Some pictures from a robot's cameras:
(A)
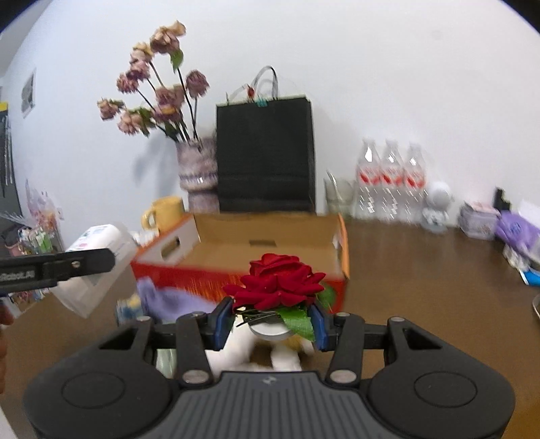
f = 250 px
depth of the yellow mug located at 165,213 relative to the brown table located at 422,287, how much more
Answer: Approx. 28.7 cm
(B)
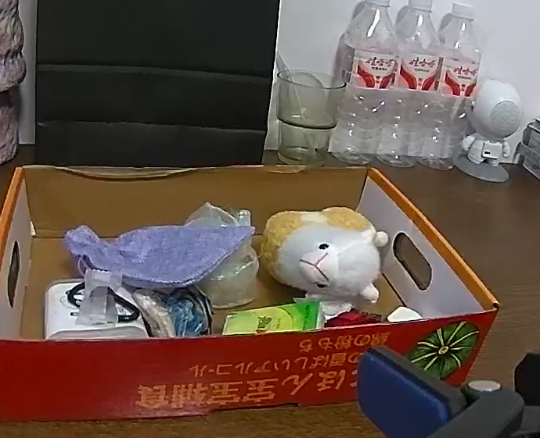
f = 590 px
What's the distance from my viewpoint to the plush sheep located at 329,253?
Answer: Approx. 40.9 cm
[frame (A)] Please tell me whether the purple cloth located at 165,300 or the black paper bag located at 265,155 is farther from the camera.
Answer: The black paper bag
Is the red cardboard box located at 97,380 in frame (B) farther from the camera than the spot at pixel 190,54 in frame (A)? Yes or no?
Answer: No
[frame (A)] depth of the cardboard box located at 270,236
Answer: Approx. 53.8 cm
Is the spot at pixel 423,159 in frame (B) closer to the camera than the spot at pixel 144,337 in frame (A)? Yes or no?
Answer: No
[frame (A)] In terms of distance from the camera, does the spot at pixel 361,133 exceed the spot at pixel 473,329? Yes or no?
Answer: Yes
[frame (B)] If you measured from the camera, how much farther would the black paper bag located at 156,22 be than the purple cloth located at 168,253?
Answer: Approx. 16.6 cm
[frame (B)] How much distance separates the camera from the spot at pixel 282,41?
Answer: Approx. 72.6 cm
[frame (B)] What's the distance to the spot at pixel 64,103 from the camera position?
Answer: Approx. 58.9 cm
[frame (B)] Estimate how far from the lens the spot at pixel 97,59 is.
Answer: Approx. 57.8 cm
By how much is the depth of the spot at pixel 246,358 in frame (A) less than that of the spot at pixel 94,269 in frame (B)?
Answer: 15.5 cm
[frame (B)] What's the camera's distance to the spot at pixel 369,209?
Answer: Approx. 55.7 cm
